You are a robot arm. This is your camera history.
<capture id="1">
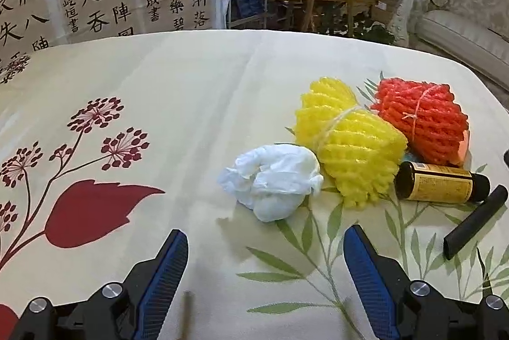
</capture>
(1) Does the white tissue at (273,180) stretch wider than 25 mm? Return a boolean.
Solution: true
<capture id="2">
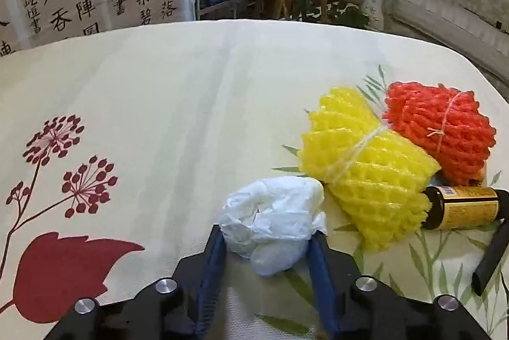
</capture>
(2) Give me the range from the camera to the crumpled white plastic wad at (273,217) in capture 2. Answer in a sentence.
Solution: The distance between the camera and the crumpled white plastic wad at (273,217) in capture 2 comes out to 104 mm.
